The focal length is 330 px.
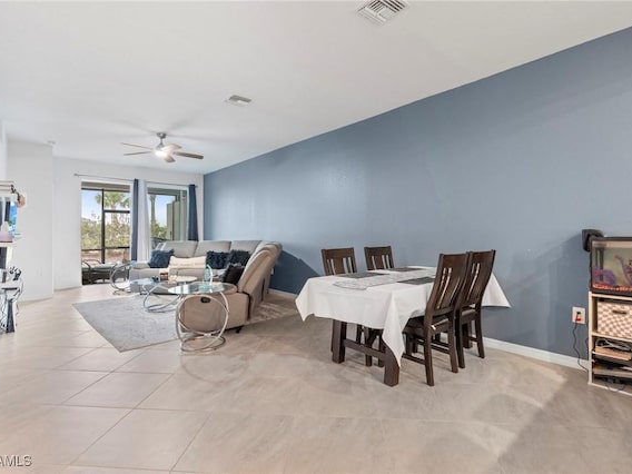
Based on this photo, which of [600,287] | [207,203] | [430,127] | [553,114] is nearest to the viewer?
[600,287]

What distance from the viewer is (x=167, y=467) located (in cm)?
158

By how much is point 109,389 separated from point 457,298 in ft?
8.91

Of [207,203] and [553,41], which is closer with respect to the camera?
[553,41]

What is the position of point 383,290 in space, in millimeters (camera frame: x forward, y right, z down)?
(2349, 472, 380)

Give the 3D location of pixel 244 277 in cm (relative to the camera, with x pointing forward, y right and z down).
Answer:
(382, -83, 47)

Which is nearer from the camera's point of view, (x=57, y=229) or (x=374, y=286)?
(x=374, y=286)

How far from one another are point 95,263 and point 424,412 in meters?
7.95

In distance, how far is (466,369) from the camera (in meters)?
2.75

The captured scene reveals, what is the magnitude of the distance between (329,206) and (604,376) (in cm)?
350

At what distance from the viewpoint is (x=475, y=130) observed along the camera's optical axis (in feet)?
11.1

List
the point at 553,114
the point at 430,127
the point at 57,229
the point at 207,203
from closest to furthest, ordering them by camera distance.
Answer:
the point at 553,114, the point at 430,127, the point at 57,229, the point at 207,203

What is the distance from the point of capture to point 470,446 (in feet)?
5.79

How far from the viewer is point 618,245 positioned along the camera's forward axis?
8.01 feet

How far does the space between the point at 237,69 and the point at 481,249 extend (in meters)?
2.93

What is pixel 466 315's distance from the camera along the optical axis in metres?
2.91

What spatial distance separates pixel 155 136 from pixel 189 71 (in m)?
2.34

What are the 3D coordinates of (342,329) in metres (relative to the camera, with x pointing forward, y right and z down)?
(2.89, 0.22, 0.81)

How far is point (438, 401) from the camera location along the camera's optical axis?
87.9 inches

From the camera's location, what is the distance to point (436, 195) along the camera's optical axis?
3.70m

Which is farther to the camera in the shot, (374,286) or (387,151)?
(387,151)

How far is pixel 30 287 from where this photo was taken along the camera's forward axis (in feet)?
17.9

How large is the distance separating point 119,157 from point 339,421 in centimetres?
664
